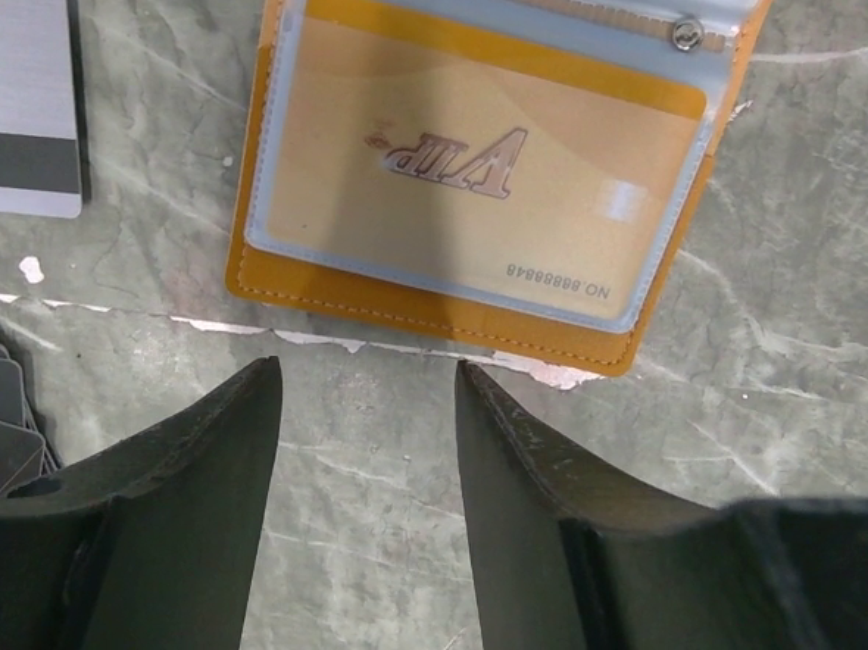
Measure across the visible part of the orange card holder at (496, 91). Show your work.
True size ≈ 10.2 cm
Opposite edges: (255, 83), (712, 162)
Size in the image = √((712 - 255)² + (162 - 83)²) = 464 px
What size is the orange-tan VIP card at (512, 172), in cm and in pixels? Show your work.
True size ≈ 9.1 cm
Opposite edges: (269, 113), (677, 212)
Size in the image = √((677 - 269)² + (212 - 113)²) = 420 px
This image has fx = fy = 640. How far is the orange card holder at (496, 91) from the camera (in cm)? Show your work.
Distance from the camera = focal length · true size / size in the image = 640 · 10.2 / 464 = 14.1 cm
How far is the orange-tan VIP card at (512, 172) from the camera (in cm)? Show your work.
Distance from the camera = focal length · true size / size in the image = 640 · 9.1 / 420 = 13.9 cm
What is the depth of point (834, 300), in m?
0.16
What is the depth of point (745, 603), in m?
0.03
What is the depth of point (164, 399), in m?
0.17
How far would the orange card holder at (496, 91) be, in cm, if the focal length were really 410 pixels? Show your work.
Distance from the camera = focal length · true size / size in the image = 410 · 10.2 / 464 = 9.0 cm
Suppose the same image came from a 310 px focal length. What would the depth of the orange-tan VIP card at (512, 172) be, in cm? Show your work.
Distance from the camera = focal length · true size / size in the image = 310 · 9.1 / 420 = 6.7 cm
